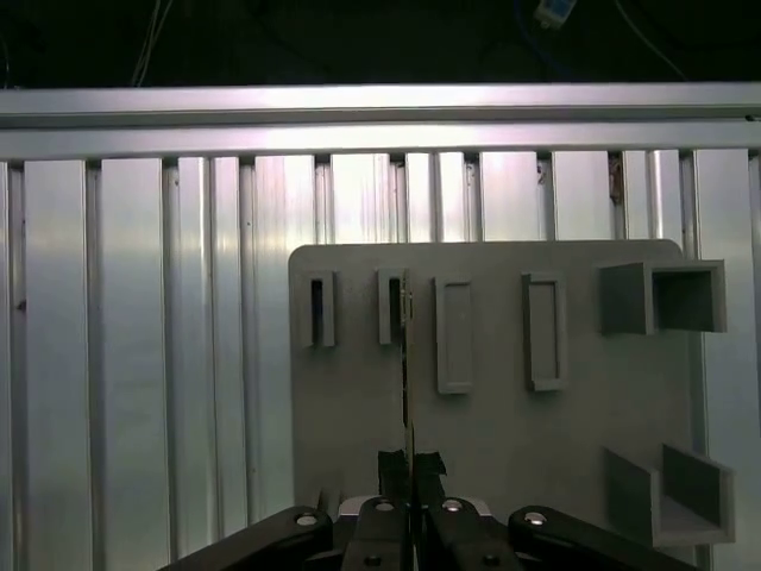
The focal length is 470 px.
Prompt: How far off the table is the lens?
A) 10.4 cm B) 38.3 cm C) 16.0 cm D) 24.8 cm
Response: D)

